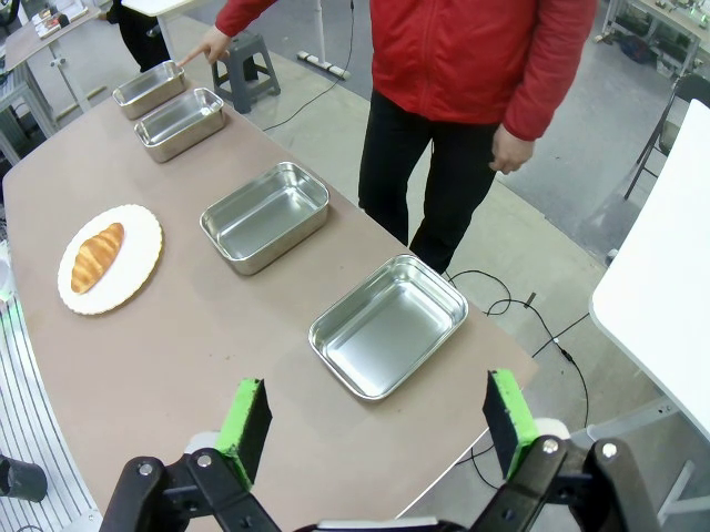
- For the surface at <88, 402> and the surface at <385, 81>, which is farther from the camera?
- The surface at <385, 81> lies farther out.
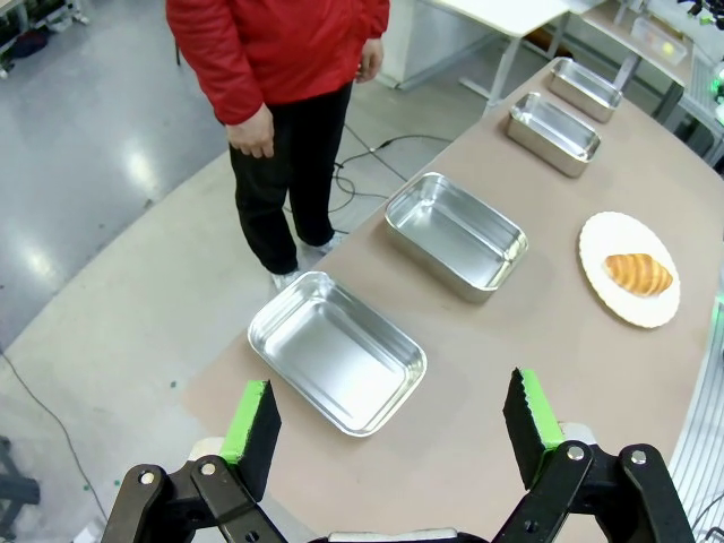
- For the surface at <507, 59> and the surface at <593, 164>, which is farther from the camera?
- The surface at <507, 59> lies farther out.
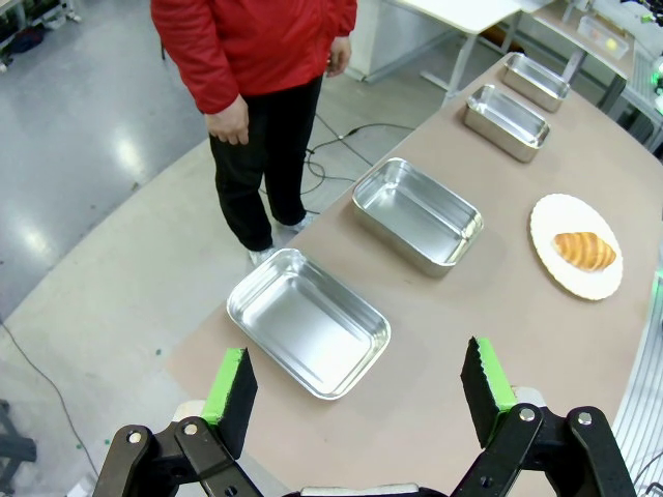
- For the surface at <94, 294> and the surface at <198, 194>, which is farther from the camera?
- The surface at <198, 194> lies farther out.
